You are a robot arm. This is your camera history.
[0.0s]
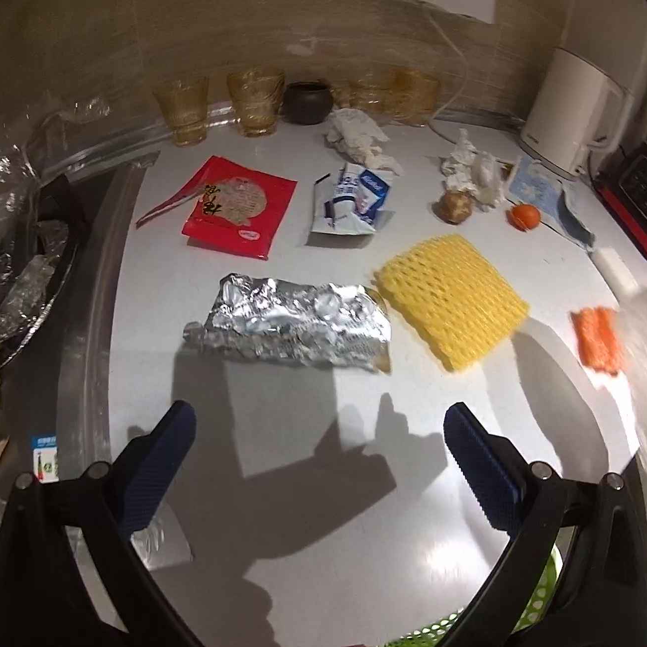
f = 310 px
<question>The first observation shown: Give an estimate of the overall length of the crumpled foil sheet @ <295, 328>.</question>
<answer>12.1cm.</answer>
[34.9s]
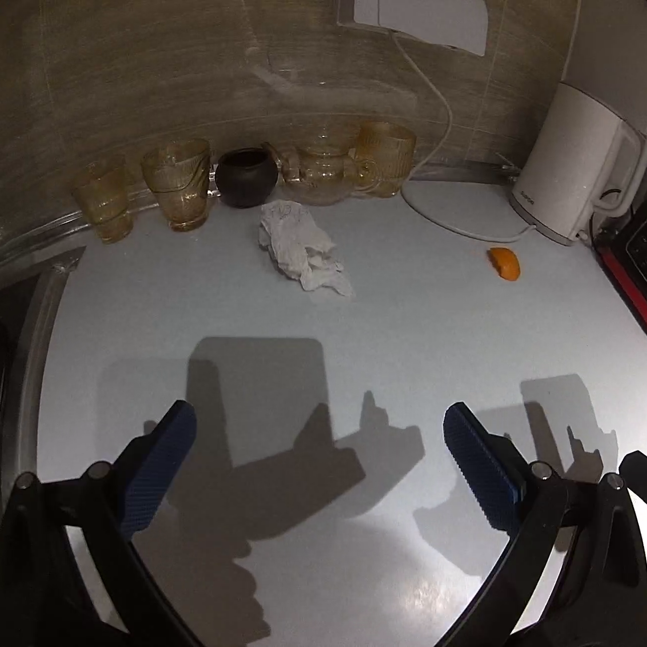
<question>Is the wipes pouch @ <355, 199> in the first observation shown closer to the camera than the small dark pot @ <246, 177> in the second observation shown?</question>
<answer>Yes.</answer>
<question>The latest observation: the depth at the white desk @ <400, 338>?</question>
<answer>23.9cm.</answer>
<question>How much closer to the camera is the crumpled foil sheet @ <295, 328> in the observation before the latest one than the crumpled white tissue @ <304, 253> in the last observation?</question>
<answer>4.4cm.</answer>
